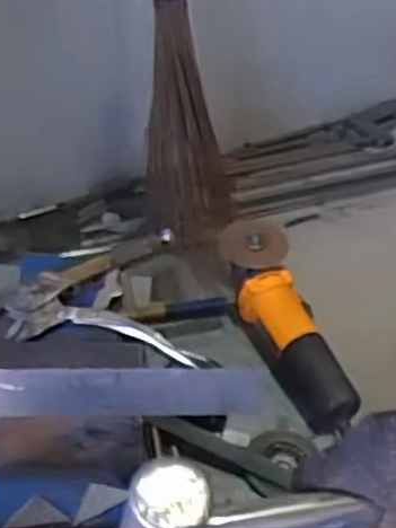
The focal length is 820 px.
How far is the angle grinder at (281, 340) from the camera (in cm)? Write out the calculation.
Edges: (236, 221), (334, 435)
True size ≈ 29.1 cm
Apparent size = sqrt((334 - 236)^2 + (435 - 221)^2) = 235 px
Depth = focal length * true size / apparent size = 820 * 29.1 / 235 = 101.5 cm
